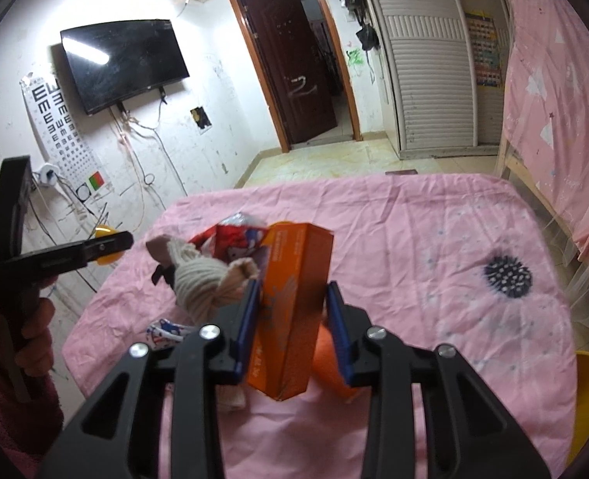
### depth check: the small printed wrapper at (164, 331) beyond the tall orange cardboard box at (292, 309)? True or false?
true

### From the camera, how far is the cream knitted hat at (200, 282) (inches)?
around 5.6 inches

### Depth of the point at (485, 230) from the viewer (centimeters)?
around 18.1 centimeters

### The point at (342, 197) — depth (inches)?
around 11.1 inches

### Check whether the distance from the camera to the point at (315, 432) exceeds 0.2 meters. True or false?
false

